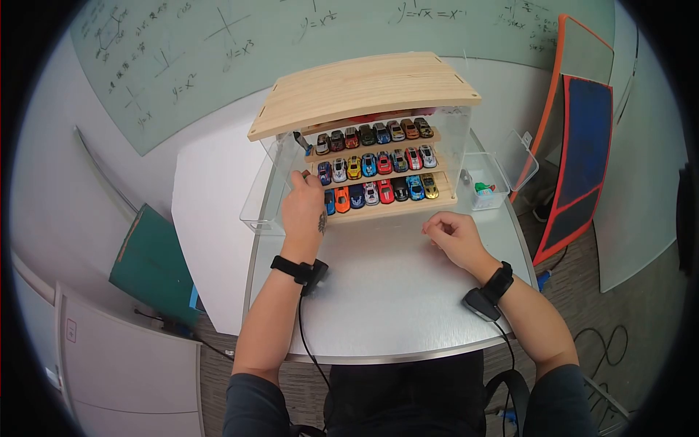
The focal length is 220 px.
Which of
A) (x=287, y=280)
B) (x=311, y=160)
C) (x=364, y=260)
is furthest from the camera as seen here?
(x=311, y=160)

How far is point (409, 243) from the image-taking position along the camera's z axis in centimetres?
41.7

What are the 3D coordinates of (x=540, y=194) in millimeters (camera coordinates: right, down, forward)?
(1156, -162, 1012)

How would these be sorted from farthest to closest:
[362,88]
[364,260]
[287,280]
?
1. [364,260]
2. [287,280]
3. [362,88]

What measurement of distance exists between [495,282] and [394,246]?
199 millimetres

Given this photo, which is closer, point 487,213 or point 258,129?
point 258,129

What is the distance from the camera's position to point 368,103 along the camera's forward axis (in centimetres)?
25.1

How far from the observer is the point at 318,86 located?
0.30 meters

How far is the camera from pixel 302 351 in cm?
34.9

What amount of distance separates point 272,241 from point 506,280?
476 mm

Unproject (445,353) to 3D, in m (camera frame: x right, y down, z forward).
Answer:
(0.157, 0.225, 0.305)

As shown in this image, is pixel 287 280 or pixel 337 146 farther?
pixel 337 146

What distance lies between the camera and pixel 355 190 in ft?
1.55

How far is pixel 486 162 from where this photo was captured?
0.47m

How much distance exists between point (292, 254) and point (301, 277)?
38 millimetres

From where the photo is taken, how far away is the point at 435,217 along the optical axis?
0.36 metres

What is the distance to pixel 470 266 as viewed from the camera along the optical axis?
31.8 cm

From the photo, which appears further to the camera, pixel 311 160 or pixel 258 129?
pixel 311 160

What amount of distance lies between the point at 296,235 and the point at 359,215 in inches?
6.11

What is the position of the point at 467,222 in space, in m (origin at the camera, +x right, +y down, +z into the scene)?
(0.184, 0.004, 0.327)

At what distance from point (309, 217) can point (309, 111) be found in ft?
0.52

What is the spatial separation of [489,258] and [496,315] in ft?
0.32

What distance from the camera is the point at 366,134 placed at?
0.44 metres
